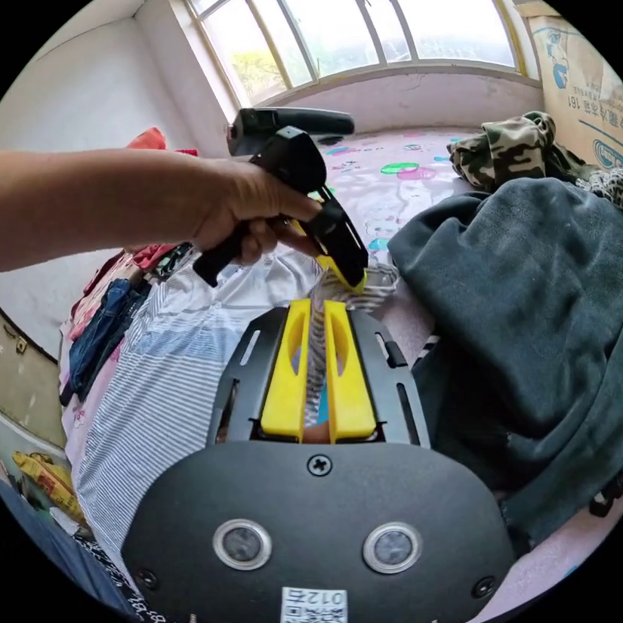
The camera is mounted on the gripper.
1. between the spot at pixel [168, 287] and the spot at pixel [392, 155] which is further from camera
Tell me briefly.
The spot at pixel [392, 155] is further away.
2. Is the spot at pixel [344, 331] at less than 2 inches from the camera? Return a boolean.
False
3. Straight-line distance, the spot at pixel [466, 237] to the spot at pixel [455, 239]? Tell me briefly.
My estimate is 1 inch.
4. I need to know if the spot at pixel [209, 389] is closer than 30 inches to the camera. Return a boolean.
True
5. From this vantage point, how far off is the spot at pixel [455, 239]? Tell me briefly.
I'd say 10 inches.
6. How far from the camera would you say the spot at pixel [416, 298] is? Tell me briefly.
Roughly 11 inches.
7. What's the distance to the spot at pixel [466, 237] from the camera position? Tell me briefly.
Looks like 11 inches.
